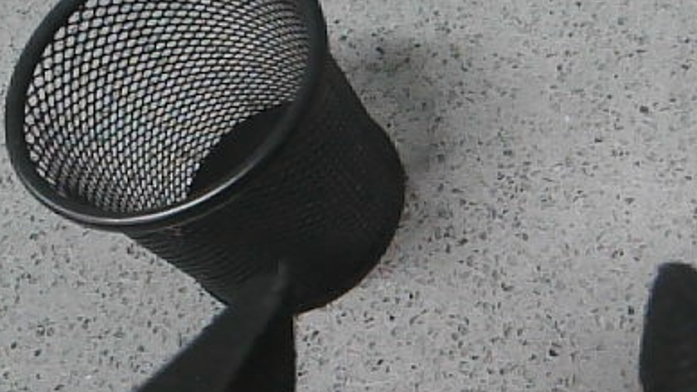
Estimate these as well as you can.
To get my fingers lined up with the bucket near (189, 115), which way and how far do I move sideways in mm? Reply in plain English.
Seen from the wrist camera, the bucket near (189, 115) is offset from the fingertips by 99 mm left.
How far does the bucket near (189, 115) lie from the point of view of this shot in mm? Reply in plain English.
The camera is separated from the bucket near (189, 115) by 311 mm.
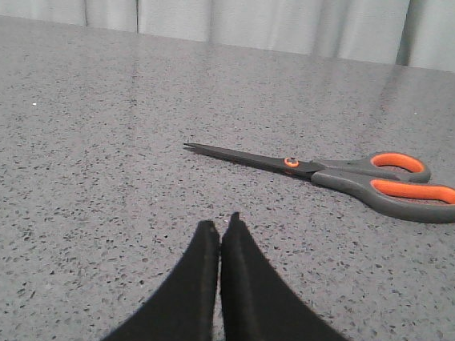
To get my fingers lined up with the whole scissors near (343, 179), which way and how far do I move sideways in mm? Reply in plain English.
Seen from the wrist camera, the whole scissors near (343, 179) is offset from the fingertips by 86 mm right.
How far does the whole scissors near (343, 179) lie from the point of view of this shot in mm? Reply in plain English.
The camera is separated from the whole scissors near (343, 179) by 275 mm.
